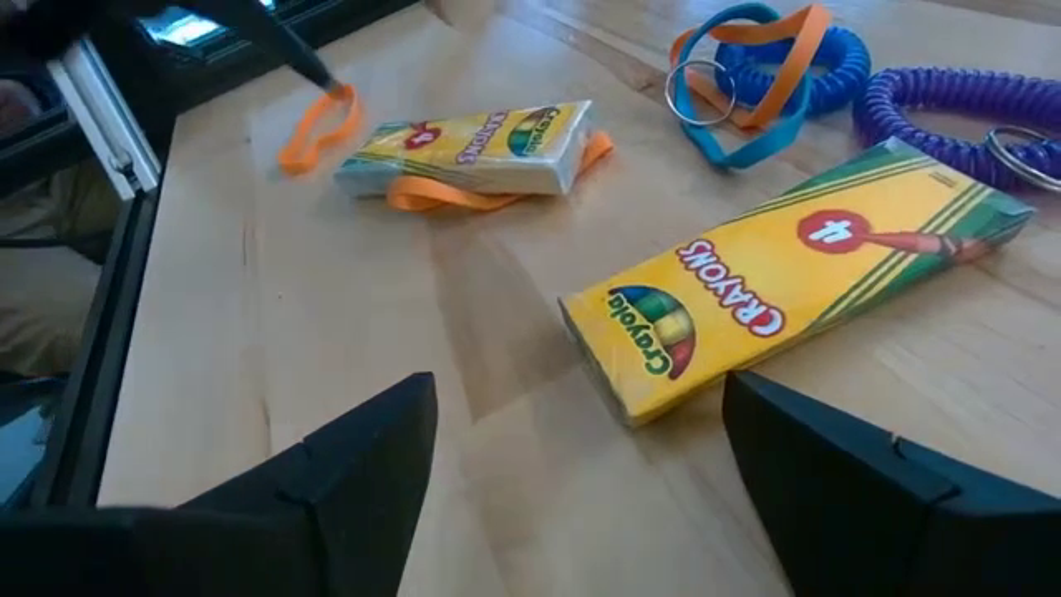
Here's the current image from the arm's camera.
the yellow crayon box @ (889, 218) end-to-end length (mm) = 95
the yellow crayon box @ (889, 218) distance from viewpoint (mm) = 118
